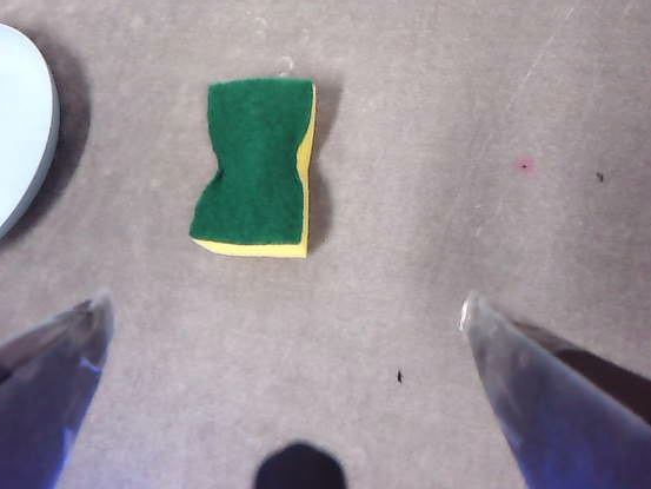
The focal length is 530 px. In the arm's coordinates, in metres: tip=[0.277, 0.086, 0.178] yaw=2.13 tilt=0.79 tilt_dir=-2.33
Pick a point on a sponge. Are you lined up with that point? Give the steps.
Sponge: at (256, 167)
Going straight down, the gripper lands at: (365, 367)
Gap right in the picture ~ -0.053 m
Gap up in the picture ~ 0.106 m
Picture right, in the arm's axes = (cos(yaw), sin(yaw)) = (cos(2.13), sin(2.13)) = (-0.531, 0.848)
Picture up, in the arm's axes = (-sin(yaw), cos(yaw)) = (-0.848, -0.531)
Move = gap right * picture right + gap up * picture up = -0.053 * (-0.531, 0.848) + 0.106 * (-0.848, -0.531) = (-0.062, -0.101) m
Target = tip + move = (0.277, 0.086) + (-0.062, -0.101) = (0.215, -0.015) m
Distance to move = sqrt((-0.062)**2 + (-0.101)**2) = 0.119 m
Lined up (within 0.02 m)? 0.119 >= 0.02, so no
